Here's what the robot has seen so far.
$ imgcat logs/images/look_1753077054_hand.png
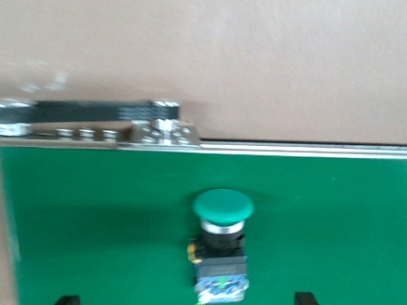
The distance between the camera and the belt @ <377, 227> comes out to 0.279 metres.
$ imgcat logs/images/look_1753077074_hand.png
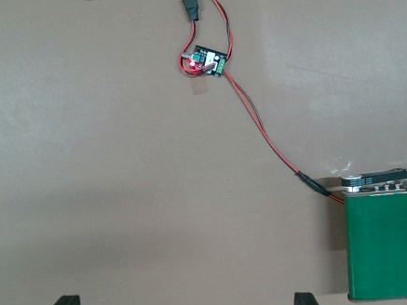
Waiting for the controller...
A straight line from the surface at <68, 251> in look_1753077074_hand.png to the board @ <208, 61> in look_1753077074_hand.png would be 0.368 metres long.
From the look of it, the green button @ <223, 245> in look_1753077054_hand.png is 0.251 metres from the camera.
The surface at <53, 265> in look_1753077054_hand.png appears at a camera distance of 0.257 metres.
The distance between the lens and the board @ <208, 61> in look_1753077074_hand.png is 0.535 metres.
